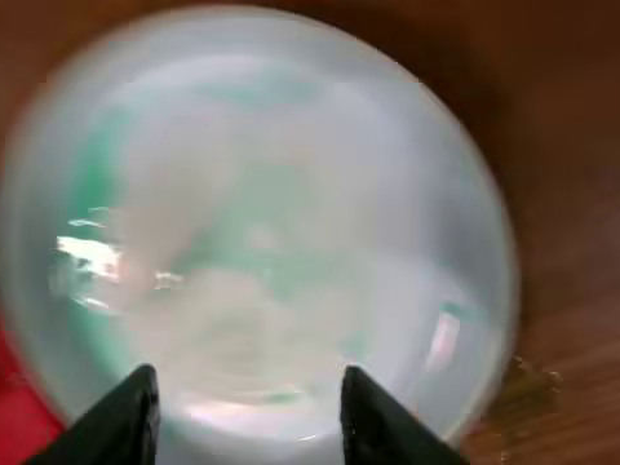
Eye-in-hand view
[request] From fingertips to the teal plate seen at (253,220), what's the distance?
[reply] approximately 7.3 cm
